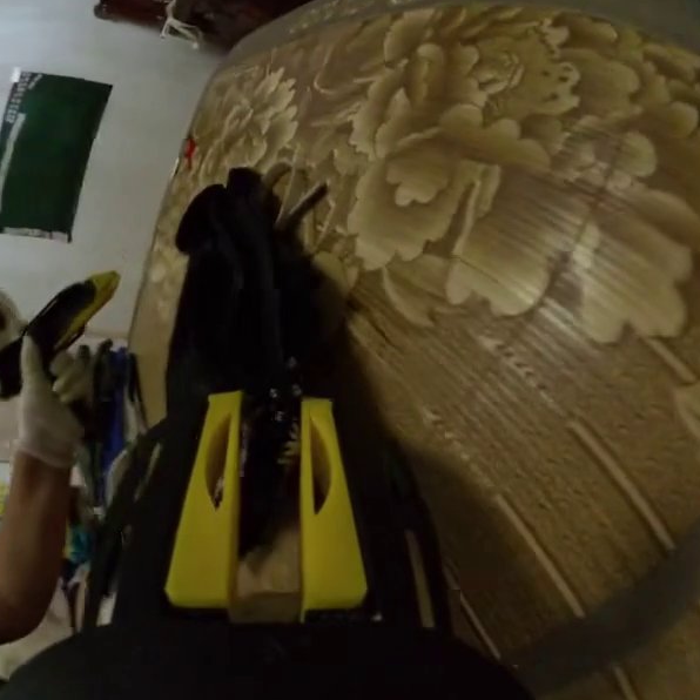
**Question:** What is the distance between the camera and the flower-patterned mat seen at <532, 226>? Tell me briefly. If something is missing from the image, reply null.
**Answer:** Roughly 16.8 cm from the viewpoint.

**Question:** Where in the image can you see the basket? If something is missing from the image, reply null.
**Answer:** null

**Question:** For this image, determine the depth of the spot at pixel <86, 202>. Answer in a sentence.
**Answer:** It's 192.4 cm away.

